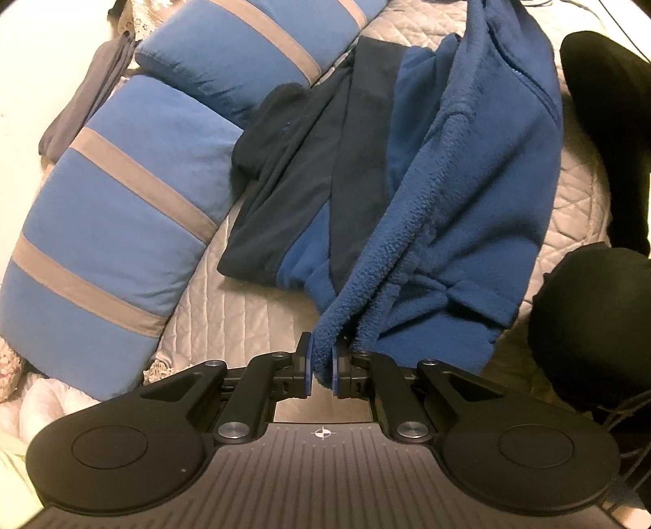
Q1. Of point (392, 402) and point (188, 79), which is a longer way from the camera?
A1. Point (188, 79).

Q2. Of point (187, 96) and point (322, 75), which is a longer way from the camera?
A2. Point (322, 75).

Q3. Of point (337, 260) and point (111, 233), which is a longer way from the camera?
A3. Point (111, 233).

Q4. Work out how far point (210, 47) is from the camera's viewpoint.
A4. Approximately 39.0 cm.

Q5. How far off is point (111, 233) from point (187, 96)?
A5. Approximately 26.7 cm.

